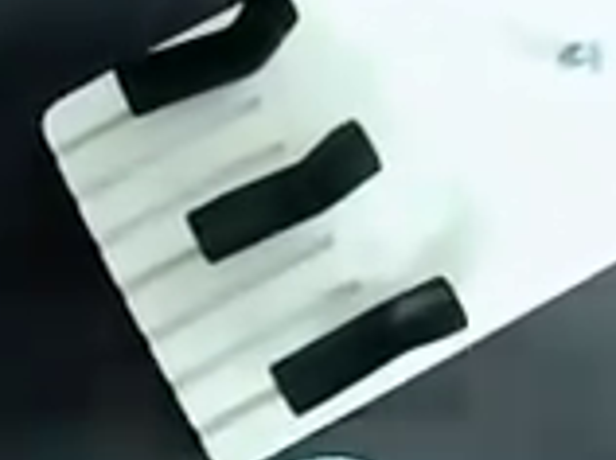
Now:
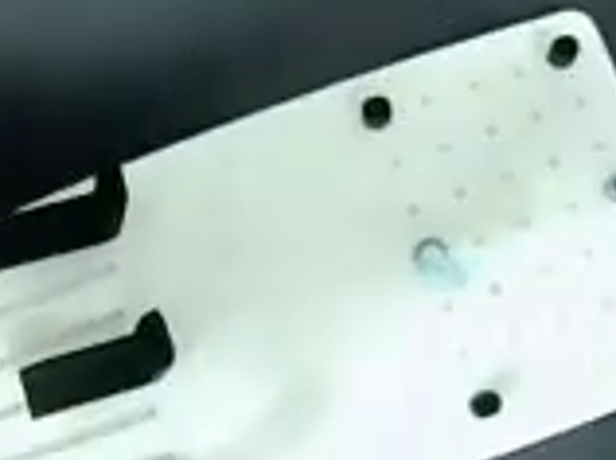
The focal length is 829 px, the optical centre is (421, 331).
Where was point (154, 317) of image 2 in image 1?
[347, 130]
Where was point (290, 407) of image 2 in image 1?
[469, 214]
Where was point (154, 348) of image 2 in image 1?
[346, 163]
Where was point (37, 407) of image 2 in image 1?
[212, 251]
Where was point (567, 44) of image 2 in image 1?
out of view
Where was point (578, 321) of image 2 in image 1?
out of view
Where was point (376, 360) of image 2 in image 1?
[543, 159]
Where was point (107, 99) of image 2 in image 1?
out of view
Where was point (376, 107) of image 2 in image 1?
out of view
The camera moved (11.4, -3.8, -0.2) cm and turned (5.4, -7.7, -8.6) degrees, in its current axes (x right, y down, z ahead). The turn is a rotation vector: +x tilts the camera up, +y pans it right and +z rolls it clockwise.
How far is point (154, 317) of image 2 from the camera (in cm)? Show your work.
In image 1: (347, 130)
Lens distortion: too large to triangulate
Depth ≈ 27.8 cm
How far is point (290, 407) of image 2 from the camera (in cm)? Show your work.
In image 1: (469, 214)
Lens distortion: small
Corrected for the turn = (469, 214) rotated by (-5.4, 7.7, 8.6) degrees = (593, 308)
Parallax in x = 593 - 290 = 303 px
Pixels from centre = 593 - 421 = 172 px
Depth = (focal length × move right - pixels from centre × move ahead) / parallax = (829 × 11.4 - 172 × (-0.2)) / 303 = (9450.6 - (-34.4)) / 303 = 9485 / 303 = 31.3 cm
